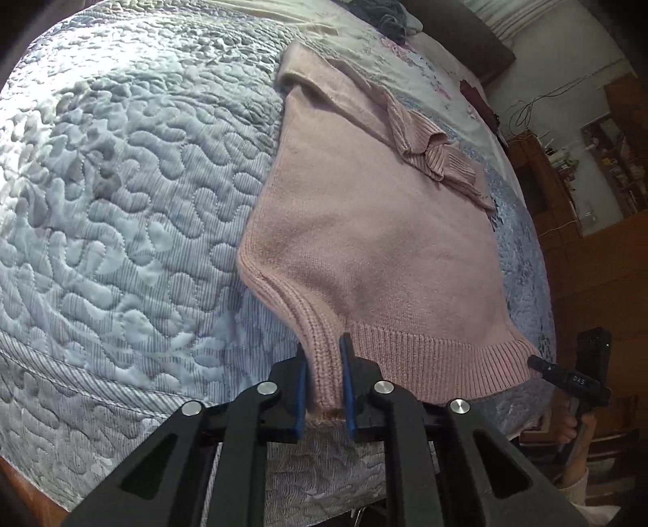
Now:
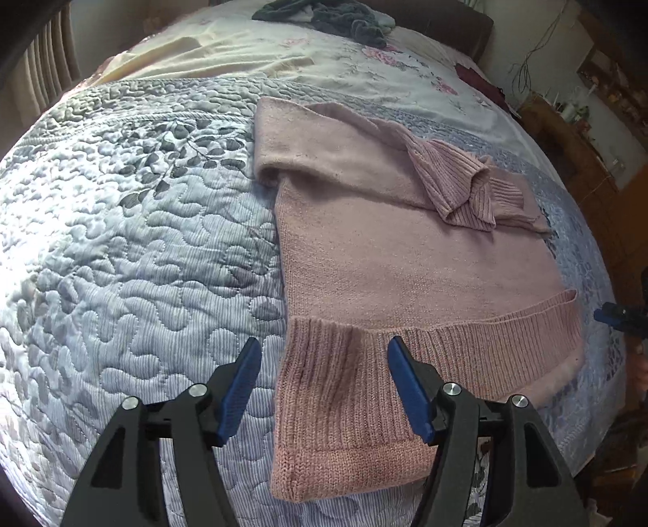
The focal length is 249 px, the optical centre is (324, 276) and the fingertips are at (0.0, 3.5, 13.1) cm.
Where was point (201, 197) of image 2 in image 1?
[240, 76]
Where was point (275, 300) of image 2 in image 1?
[272, 139]
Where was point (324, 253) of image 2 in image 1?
[312, 130]
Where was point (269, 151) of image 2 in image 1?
[291, 69]
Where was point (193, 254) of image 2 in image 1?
[229, 96]
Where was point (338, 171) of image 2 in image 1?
[333, 97]
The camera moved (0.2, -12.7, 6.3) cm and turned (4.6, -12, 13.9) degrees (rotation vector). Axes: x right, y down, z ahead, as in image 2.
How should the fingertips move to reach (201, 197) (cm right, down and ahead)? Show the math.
Match in image 1: (240, 76)
Lens distortion: too large to triangulate
Depth ≈ 19.2 cm
Right of the camera ≈ -10.8 cm
Down from the camera ≈ -6.9 cm
Offset = (right, down, depth) - fingertips = (-10.8, -6.9, 19.2) - (0.0, 3.5, 13.1) = (-10.8, -10.4, 6.1) cm
Between the fingers? no
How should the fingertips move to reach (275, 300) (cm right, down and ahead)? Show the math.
Match in image 1: (272, 139)
Lens distortion: too large to triangulate
Depth ≈ 17.6 cm
Right of the camera = (x - centre x) · depth / focal length = (275 - 324) · 17.6 / 249 = -3.5 cm
Down from the camera = (y - centre y) · depth / focal length = (300 - 276) · 17.6 / 249 = 1.7 cm
Offset = (right, down, depth) - fingertips = (-3.5, 1.7, 17.6) - (0.0, 3.5, 13.1) = (-3.5, -1.8, 4.5) cm
Between the fingers? no
